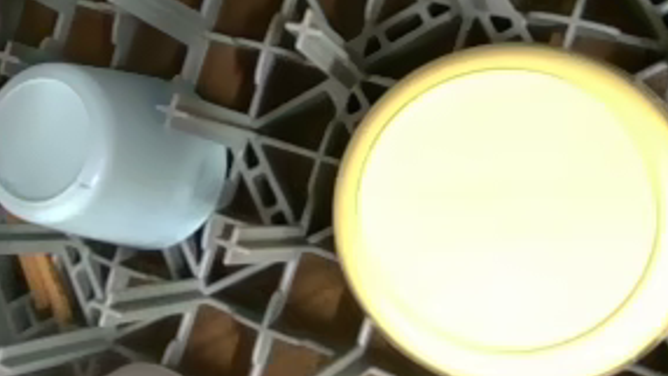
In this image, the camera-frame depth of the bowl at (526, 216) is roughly 23.3 centimeters.
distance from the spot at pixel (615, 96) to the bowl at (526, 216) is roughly 4.1 centimeters
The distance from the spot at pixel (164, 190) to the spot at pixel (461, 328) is 11.9 centimeters.
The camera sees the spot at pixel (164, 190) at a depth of 28.5 centimeters.
